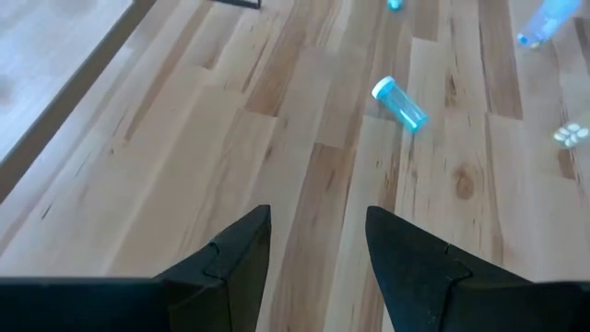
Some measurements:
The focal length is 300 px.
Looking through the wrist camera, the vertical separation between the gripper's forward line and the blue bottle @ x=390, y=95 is 2 centimetres up.
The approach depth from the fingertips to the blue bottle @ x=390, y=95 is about 23 centimetres.
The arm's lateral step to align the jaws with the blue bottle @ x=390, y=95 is 9 centimetres to the right.
